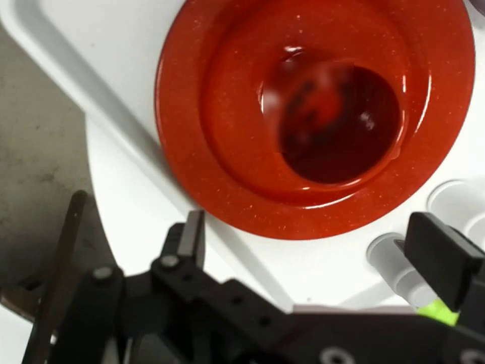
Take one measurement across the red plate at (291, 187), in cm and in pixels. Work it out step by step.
Real size ≈ 25.8 cm
Edge pixels: (157, 119), (463, 119)
Size in pixels = 463 − 157 = 306 px
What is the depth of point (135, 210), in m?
0.374
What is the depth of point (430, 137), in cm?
32.6
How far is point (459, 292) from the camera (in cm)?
12.8
